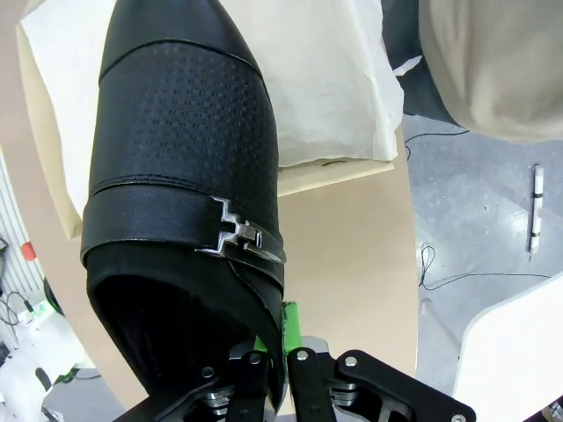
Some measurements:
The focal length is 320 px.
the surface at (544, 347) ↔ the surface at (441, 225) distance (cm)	87.6
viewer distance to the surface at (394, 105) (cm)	29.6
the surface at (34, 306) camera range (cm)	59.6
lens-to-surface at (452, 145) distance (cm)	124.6
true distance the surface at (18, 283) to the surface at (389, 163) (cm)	85.5
